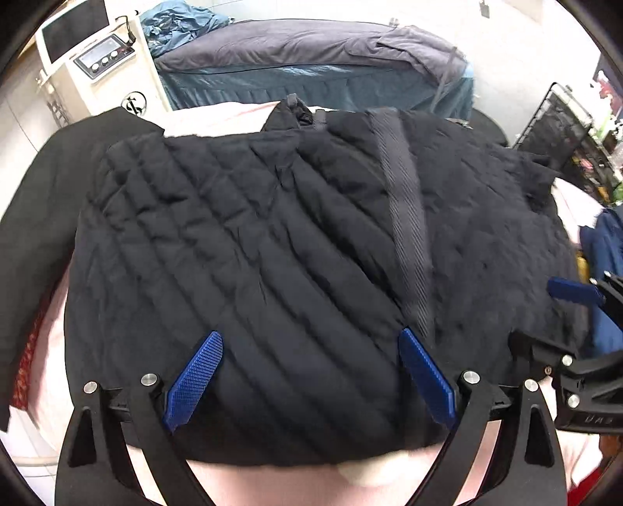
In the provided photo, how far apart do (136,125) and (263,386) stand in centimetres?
41.1

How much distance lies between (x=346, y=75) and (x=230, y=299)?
81.6 centimetres

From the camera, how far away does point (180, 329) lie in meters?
0.112

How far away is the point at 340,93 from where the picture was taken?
69.1 cm

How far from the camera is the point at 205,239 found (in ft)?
0.443

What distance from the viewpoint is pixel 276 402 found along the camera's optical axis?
3.95 inches

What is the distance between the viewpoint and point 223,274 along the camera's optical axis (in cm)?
12.7

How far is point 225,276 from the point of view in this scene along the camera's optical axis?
0.417 ft

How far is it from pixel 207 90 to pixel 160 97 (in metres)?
0.283

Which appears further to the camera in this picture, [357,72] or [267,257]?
[357,72]

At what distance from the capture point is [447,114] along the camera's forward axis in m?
0.664

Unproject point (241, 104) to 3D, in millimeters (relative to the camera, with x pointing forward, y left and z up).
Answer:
(358, 130, 290)

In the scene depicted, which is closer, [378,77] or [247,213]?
[247,213]

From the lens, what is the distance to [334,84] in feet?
2.158

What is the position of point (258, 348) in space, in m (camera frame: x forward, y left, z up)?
(0.110, 0.026, -0.043)

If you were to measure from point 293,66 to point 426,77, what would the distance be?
1.490 feet
